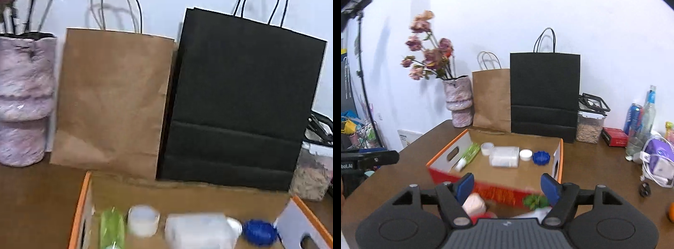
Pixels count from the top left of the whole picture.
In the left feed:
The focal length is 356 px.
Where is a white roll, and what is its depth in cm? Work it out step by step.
Pixel: (143, 220)
Edges: (141, 238), (145, 205)
Apparent span = sqrt((145 - 141)^2 + (238 - 205)^2) = 33 px
Physical span: about 4.9 cm
Depth = focal length * physical span / apparent span = 356 * 4.9 / 33 = 52.9 cm
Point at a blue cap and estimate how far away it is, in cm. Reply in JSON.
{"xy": [260, 232], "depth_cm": 52.9}
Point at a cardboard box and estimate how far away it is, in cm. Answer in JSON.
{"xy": [327, 238], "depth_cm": 44.8}
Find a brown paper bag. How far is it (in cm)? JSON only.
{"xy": [113, 101], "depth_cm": 62.4}
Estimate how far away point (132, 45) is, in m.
0.597
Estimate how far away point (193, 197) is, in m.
0.533
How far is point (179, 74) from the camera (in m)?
0.579
